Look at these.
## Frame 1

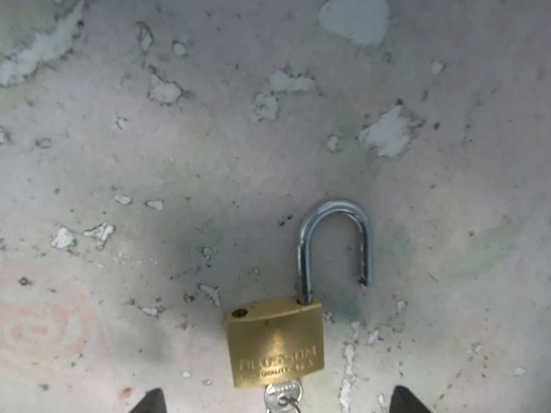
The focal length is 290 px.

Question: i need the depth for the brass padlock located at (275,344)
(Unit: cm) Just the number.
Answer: 9.9

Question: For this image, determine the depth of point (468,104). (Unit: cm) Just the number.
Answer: 10.4

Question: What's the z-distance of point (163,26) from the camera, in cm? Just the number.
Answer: 8.7

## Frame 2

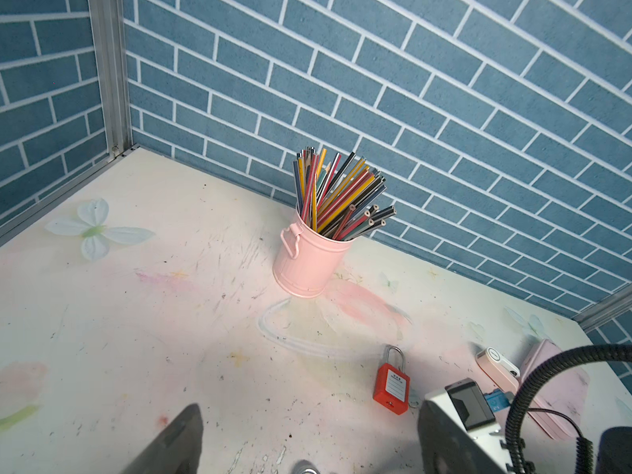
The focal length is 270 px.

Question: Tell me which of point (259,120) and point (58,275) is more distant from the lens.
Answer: point (259,120)

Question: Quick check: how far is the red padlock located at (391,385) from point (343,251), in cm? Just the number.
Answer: 17.3

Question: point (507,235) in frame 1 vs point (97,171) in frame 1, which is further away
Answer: point (507,235) in frame 1

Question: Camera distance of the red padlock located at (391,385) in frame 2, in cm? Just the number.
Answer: 33.8

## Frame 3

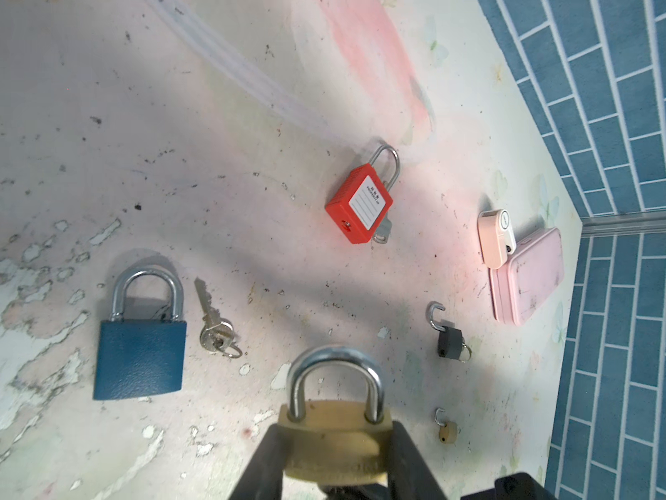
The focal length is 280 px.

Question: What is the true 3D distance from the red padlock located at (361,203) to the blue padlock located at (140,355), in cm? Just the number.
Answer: 16.5

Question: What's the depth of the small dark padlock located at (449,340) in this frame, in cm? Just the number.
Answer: 30.0

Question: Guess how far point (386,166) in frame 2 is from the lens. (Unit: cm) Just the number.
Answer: 55.4

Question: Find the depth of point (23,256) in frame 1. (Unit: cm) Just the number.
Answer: 9.2

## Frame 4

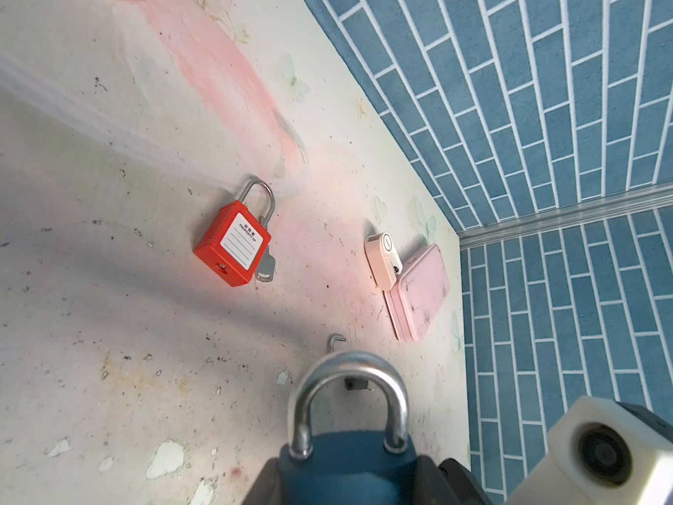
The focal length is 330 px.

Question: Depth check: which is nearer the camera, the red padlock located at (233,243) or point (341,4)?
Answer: red padlock located at (233,243)

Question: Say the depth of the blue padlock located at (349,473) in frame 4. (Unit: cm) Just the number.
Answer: 7.8

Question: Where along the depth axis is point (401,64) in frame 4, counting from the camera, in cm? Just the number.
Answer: 51.0

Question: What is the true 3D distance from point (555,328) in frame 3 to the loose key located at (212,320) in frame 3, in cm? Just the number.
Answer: 63.6

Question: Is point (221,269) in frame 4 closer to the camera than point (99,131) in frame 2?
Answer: Yes

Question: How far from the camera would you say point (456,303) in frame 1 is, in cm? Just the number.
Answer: 12.0

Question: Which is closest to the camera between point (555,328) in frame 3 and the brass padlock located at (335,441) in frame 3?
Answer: brass padlock located at (335,441) in frame 3

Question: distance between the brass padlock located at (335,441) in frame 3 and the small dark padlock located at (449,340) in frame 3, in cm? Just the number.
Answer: 26.0

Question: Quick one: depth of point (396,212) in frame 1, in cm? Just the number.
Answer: 10.8

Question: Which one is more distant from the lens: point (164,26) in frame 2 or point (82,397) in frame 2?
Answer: point (164,26) in frame 2

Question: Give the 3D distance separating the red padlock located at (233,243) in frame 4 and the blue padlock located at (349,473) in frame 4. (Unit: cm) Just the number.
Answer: 18.5

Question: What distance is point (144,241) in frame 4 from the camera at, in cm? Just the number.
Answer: 20.9

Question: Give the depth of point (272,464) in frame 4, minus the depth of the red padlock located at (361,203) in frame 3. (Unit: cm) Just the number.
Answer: -13.3

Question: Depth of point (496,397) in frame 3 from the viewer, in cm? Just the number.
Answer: 38.8

